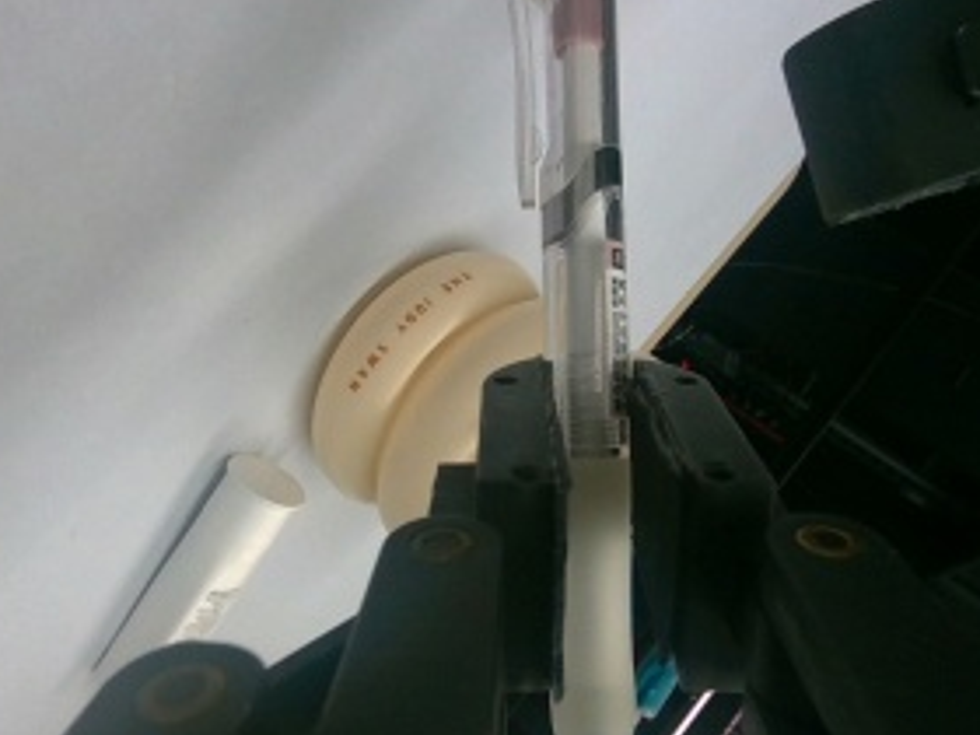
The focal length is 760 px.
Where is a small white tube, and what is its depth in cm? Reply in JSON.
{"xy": [197, 582], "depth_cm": 23.3}
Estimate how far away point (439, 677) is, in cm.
5.2
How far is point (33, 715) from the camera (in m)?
0.238
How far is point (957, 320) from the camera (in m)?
1.361
